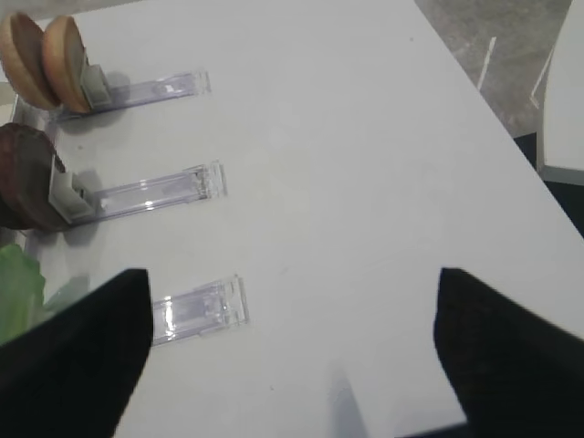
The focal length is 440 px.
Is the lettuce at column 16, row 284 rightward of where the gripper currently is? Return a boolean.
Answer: False
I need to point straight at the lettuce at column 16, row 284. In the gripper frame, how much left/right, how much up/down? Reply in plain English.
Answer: It's 0.178 meters to the left and 0.086 meters down in the gripper's frame.
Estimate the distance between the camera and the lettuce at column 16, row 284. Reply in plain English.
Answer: Somewhere near 0.290 meters.
